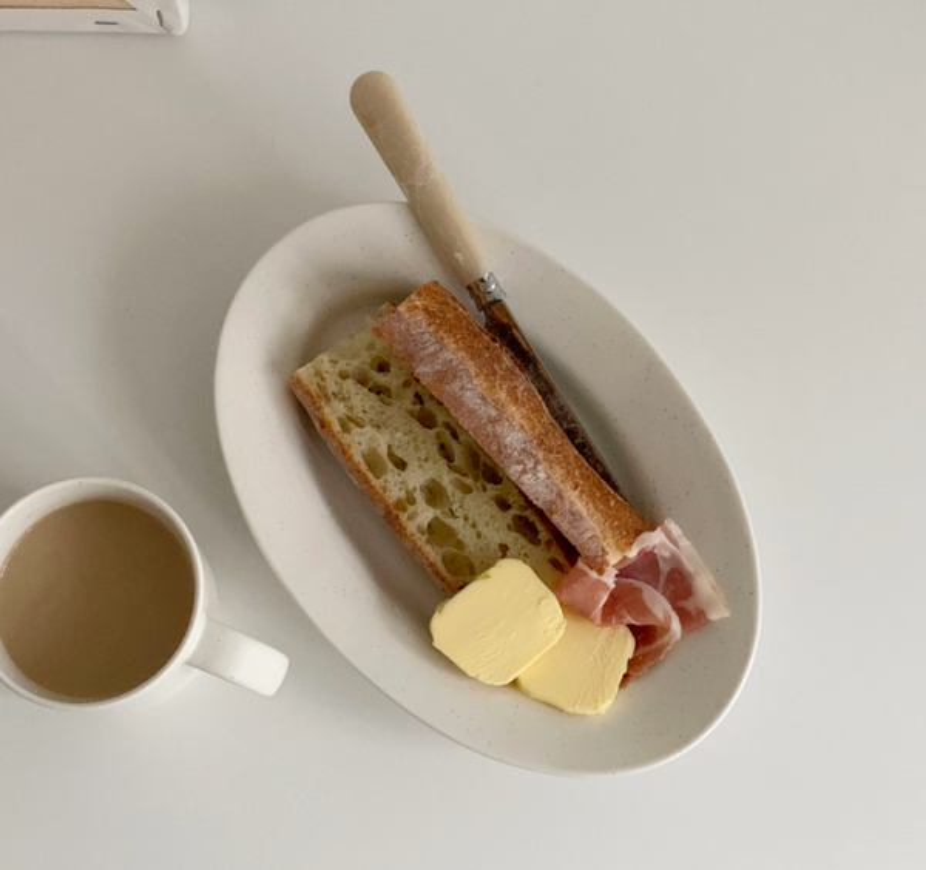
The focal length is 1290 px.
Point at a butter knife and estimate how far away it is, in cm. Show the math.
Location: (456, 238)
Edges: (360, 77), (619, 494)
Size in pixels = √((619 - 360)² + (494 - 77)²) = 491 px
Physical size ≈ 19.2 cm
Distance from the camera = focal length · physical size / size in pixels = 1290 · 19.2 / 491 = 50.4 cm
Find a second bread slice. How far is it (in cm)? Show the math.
Location: (423, 465)
Edges: (315, 360), (547, 582)
Size in pixels = √((547 - 315)² + (582 - 360)²) = 321 px
Physical size ≈ 13.0 cm
Distance from the camera = focal length · physical size / size in pixels = 1290 · 13.0 / 321 = 52.2 cm
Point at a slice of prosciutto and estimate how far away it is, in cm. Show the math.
Location: (648, 594)
Edges: (561, 600), (719, 588)
Size in pixels = √((719 - 561)² + (600 - 588)²) = 158 px
Physical size ≈ 6.3 cm
Distance from the camera = focal length · physical size / size in pixels = 1290 · 6.3 / 158 = 51.4 cm
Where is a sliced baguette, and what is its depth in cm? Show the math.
Location: (510, 420)
Edges: (405, 303), (624, 549)
Size in pixels = √((624 - 405)² + (549 - 303)²) = 329 px
Physical size ≈ 13.0 cm
Distance from the camera = focal length · physical size / size in pixels = 1290 · 13.0 / 329 = 51.0 cm
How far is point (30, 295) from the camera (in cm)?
51.4
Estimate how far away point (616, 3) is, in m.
0.568
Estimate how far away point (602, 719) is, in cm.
50.6
